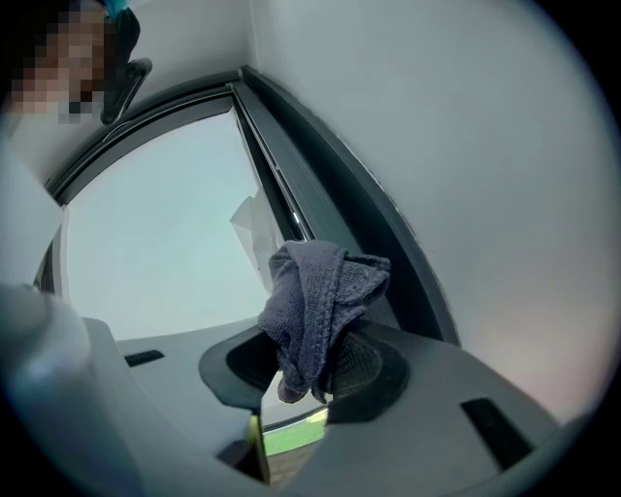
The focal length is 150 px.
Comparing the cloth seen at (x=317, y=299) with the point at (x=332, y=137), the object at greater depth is the point at (x=332, y=137).
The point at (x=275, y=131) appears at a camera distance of 16.0 cm.
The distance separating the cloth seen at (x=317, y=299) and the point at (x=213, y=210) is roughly 29.9 cm.
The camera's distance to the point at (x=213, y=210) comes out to 26.8 cm.
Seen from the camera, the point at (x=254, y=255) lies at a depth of 21.2 cm.
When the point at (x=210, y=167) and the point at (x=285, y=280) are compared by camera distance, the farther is the point at (x=210, y=167).
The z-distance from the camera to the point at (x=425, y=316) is 8.7 cm.
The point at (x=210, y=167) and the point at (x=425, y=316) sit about 45.0 cm from each other.
